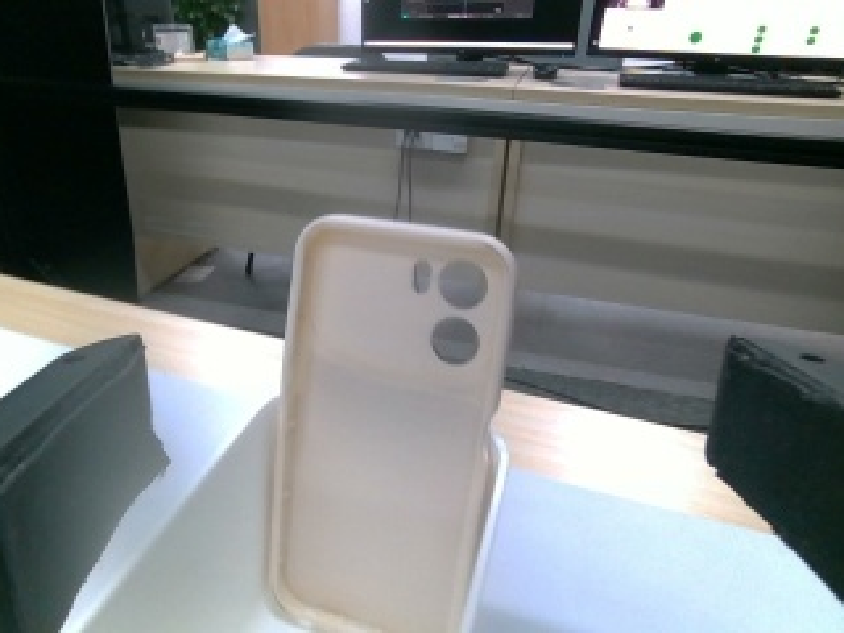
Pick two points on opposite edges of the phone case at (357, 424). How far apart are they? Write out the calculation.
True size ~ 8.2 cm
Edges: (281, 418), (489, 436)
Apparent size = sqrt((489 - 281)**2 + (436 - 418)**2) = 209 px
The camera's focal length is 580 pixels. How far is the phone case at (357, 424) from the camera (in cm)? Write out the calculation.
Distance from the camera = focal length * true size / apparent size = 580 * 8.2 / 209 = 22.8 cm
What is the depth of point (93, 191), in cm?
133.7
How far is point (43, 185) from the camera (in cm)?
138.3
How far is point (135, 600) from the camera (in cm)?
16.3
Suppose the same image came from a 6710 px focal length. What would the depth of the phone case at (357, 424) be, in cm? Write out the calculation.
Distance from the camera = focal length * true size / apparent size = 6710 * 8.2 / 209 = 263.3 cm
